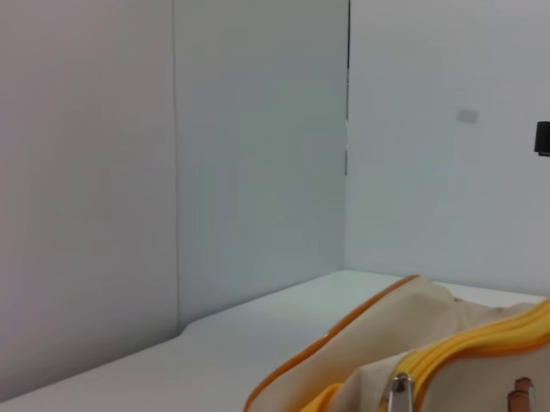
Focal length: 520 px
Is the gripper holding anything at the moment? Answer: Nothing that can be seen.
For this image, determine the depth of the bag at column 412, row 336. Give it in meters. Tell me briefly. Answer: About 0.248 m.
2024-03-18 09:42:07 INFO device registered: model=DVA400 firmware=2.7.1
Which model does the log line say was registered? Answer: DVA400
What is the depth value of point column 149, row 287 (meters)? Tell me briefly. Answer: I'd estimate 0.569 m.
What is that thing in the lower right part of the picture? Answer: It's a cream-coloured fabric bag or pouch with yellow-orange trim and a zipper.
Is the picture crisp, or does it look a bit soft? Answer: It looks a bit soft and slightly grainy.
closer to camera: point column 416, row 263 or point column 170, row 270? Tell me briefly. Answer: Should be point column 170, row 270.
